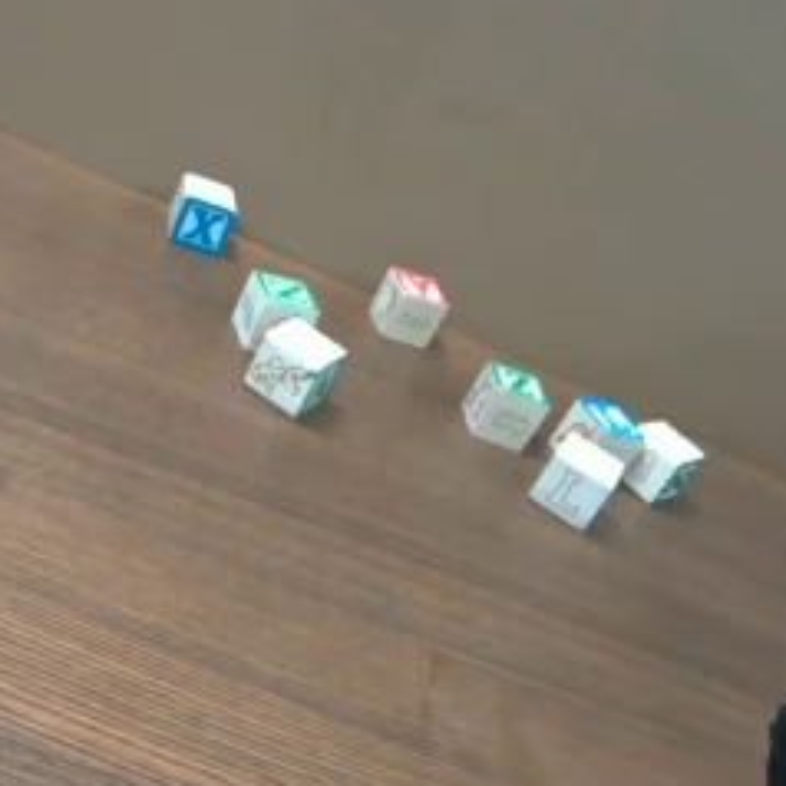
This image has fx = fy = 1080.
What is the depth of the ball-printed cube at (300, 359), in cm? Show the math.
True size ≈ 3.8 cm
Edges: (274, 400), (319, 331)
Size in pixels = √((319 − 274)² + (400 − 331)²) = 82 px
Distance = focal length × true size ÷ size in pixels = 1080 × 3.8 ÷ 82 = 50.0 cm
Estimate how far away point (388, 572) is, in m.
0.414
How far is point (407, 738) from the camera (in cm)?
34.4
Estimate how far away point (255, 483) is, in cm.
42.6
